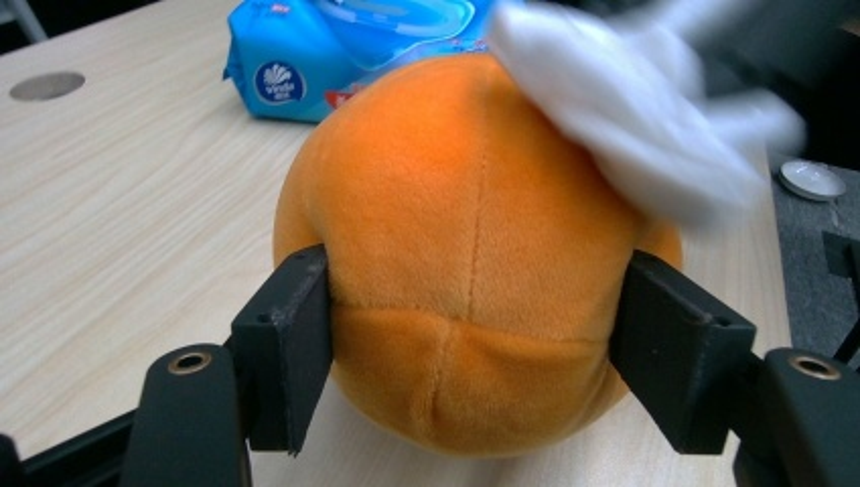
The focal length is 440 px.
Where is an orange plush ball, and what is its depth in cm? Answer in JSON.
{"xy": [463, 212], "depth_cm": 7.9}
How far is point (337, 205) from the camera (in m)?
0.084
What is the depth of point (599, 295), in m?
0.081
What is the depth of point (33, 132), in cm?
29.7
